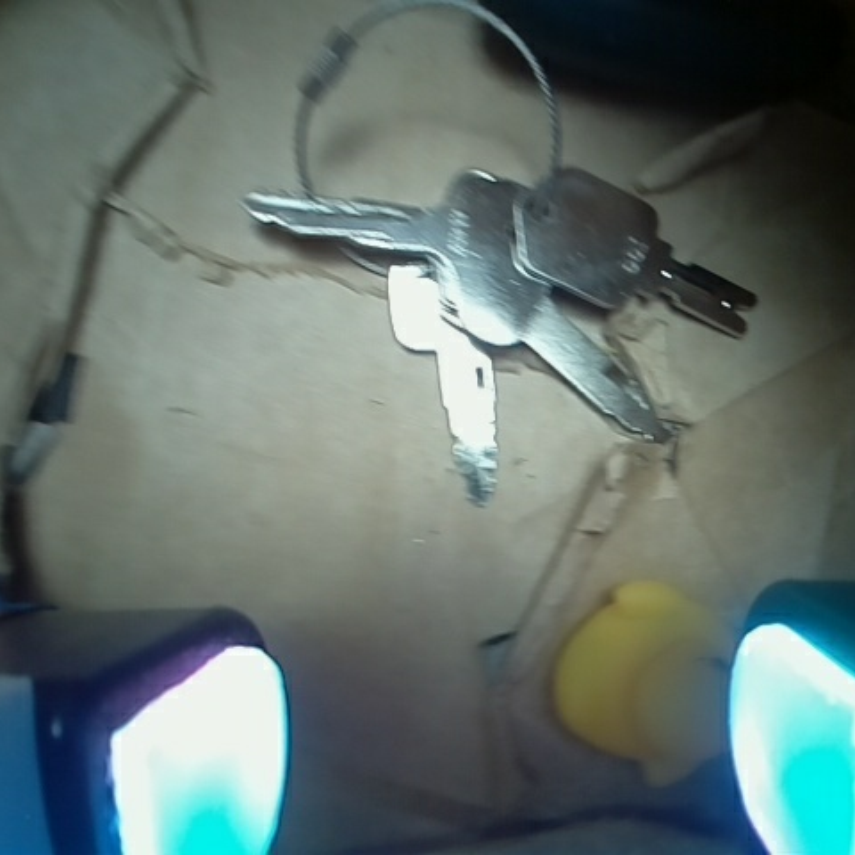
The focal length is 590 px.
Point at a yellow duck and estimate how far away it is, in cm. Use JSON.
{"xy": [642, 668], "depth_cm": 11.8}
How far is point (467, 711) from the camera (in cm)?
11.9
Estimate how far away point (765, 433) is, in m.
0.126
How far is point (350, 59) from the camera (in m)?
0.131
